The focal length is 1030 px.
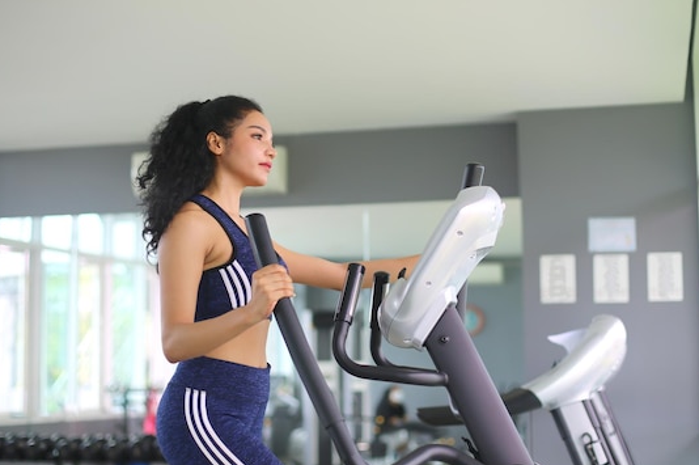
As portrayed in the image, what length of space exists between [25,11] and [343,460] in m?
3.16

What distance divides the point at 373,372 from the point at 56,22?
10.3ft

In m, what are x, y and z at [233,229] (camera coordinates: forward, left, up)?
(1.86, 0.21, 0.00)

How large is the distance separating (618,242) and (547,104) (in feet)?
2.80

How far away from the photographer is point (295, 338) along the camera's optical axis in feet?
4.61

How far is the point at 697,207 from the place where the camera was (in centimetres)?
565

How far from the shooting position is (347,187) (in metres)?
6.32

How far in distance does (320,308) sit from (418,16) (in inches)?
96.2

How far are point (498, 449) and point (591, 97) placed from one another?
4.38m

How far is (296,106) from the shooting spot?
568cm

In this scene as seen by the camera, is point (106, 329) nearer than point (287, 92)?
No

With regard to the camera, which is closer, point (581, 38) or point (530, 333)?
point (581, 38)

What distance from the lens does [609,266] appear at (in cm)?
566

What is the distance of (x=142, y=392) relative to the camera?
7.11 m

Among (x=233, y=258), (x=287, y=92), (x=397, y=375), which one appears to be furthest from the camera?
(x=287, y=92)

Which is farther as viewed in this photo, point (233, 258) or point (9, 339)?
point (9, 339)

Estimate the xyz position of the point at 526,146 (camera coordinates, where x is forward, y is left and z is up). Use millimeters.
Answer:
(5824, -995, 485)

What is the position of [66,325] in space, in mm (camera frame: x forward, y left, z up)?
(7063, 1950, -639)

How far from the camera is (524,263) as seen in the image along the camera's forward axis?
5.73 metres

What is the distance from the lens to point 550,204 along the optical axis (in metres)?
5.75

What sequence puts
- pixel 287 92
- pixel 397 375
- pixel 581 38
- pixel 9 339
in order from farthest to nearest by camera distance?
1. pixel 9 339
2. pixel 287 92
3. pixel 581 38
4. pixel 397 375

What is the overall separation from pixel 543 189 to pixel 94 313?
332 centimetres

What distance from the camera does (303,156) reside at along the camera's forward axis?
6.39 metres
